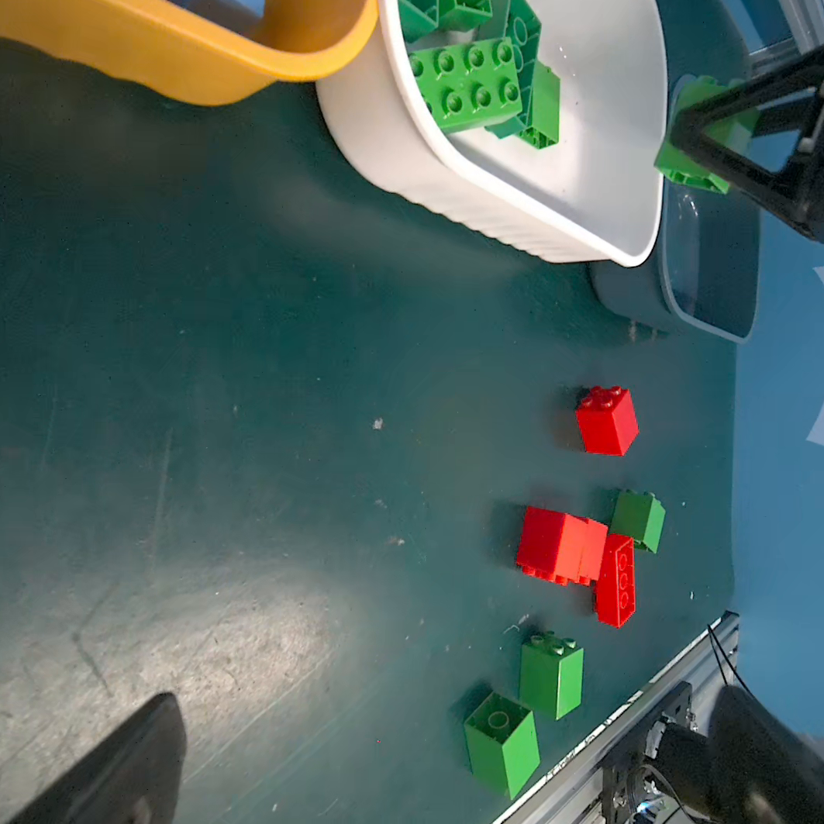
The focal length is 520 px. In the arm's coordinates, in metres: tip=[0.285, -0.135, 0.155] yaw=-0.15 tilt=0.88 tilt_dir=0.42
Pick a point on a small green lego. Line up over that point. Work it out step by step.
Small green lego: at (467, 73)
Spot straight below the gripper: (158, 542)
Offset right in the picture ≈ 0.126 m
Offset up in the picture ≈ 0.193 m
Picture right, in the arm's axes = (cos(yaw), sin(yaw)) = (cos(-0.15), sin(-0.15)) = (0.989, -0.149)
Picture up, in the arm's axes = (-sin(yaw), cos(yaw)) = (0.149, 0.989)
Move = offset right × picture right + offset up × picture up = 0.126 × (0.989, -0.149) + 0.193 × (0.149, 0.989) = (0.153, 0.172) m
Goal = tip + move = (0.285, -0.135) + (0.153, 0.172) = (0.438, 0.037) m
Length of the move = √(0.153² + 0.172²) = 0.230 m
Lined up before the move (within 0.02 m)? 0.230 ≥ 0.02, so no
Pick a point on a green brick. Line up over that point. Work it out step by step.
Green brick: at (498, 725)
Spot straight below the gripper: (158, 542)
Offset right in the picture ≈ 0.193 m
Offset up in the picture ≈ -0.147 m
Picture right, in the arm's axes = (cos(yaw), sin(yaw)) = (cos(-0.15), sin(-0.15)) = (0.989, -0.149)
Picture up, in the arm's axes = (-sin(yaw), cos(yaw)) = (0.149, 0.989)
Move = offset right × picture right + offset up × picture up = 0.193 × (0.989, -0.149) + (-0.147) × (0.149, 0.989) = (0.169, -0.174) m
Goal = tip + move = (0.285, -0.135) + (0.169, -0.174) = (0.454, -0.309) m
Length of the move = √(0.169² + (-0.174)²) = 0.243 m
Lined up before the move (within 0.02 m)? 0.243 ≥ 0.02, so no
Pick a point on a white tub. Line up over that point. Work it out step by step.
White tub: at (571, 199)
Spot straight below the gripper: (158, 542)
Offset right in the picture ≈ 0.271 m
Offset up in the picture ≈ 0.179 m
Picture right, in the arm's axes = (cos(yaw), sin(yaw)) = (cos(-0.15), sin(-0.15)) = (0.989, -0.149)
Picture up, in the arm's axes = (-sin(yaw), cos(yaw)) = (0.149, 0.989)
Move = offset right × picture right + offset up × picture up = 0.271 × (0.989, -0.149) + 0.179 × (0.149, 0.989) = (0.295, 0.137) m
Goal = tip + move = (0.285, -0.135) + (0.295, 0.137) = (0.580, 0.002) m
Length of the move = √(0.295² + 0.137²) = 0.325 m
Lined up before the move (within 0.02 m)? 0.325 ≥ 0.02, so no
